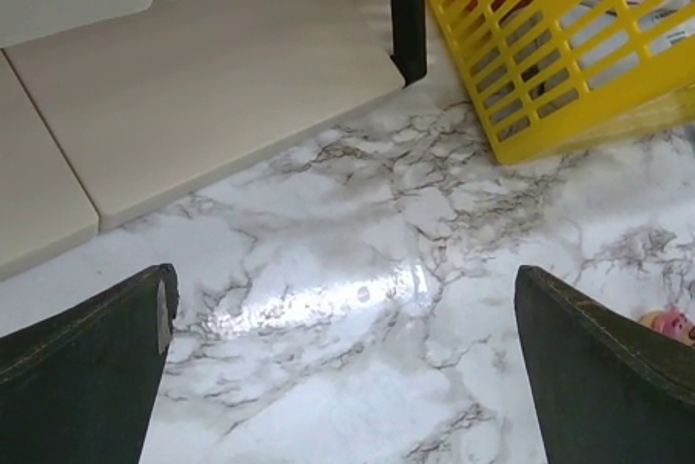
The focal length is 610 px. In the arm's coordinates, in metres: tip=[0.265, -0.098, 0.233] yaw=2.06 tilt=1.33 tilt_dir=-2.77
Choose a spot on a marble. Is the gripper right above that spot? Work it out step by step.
Marble: pixel (345, 421)
Spot straight below the gripper: (181, 388)
Offset right in the image: about 0.099 m
Offset up in the image: about -0.012 m
Image right, in the arm's axes = (cos(yaw), sin(yaw)) = (cos(2.06), sin(2.06)) = (-0.470, 0.883)
Image up, in the arm's axes = (-sin(yaw), cos(yaw)) = (-0.883, -0.470)
Move = offset right * image right + offset up * image up = 0.099 * (-0.470, 0.883) + (-0.012) * (-0.883, -0.470) = (-0.036, 0.093) m
Goal = tip + move = (0.265, -0.098) + (-0.036, 0.093) = (0.229, -0.005) m
Distance to move = sqrt((-0.036)^2 + 0.093^2) = 0.100 m
Lined up (within 0.02 m)? 0.100 >= 0.02, so no
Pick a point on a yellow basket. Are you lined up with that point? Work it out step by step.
Yellow basket: pixel (569, 65)
Spot straight below the gripper: (181, 388)
Offset right in the image: about 0.200 m
Offset up in the image: about 0.201 m
Image right, in the arm's axes = (cos(yaw), sin(yaw)) = (cos(2.06), sin(2.06)) = (-0.470, 0.883)
Image up, in the arm's axes = (-sin(yaw), cos(yaw)) = (-0.883, -0.470)
Move = offset right * image right + offset up * image up = 0.200 * (-0.470, 0.883) + 0.201 * (-0.883, -0.470) = (-0.271, 0.082) m
Goal = tip + move = (0.265, -0.098) + (-0.271, 0.082) = (-0.006, -0.016) m
Distance to move = sqrt((-0.271)^2 + 0.082^2) = 0.283 m
Lined up (within 0.02 m)? 0.283 >= 0.02, so no
